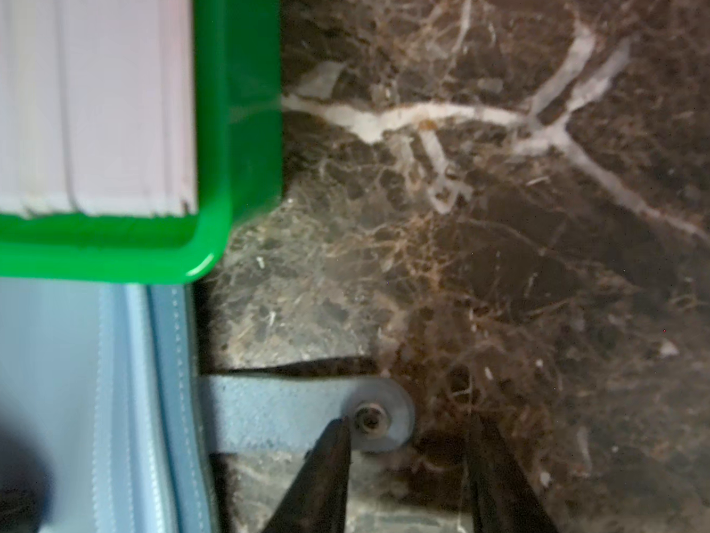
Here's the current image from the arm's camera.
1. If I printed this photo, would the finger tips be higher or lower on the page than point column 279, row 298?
lower
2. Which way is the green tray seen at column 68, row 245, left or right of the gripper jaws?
left
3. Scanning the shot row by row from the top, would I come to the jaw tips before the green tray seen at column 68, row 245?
no
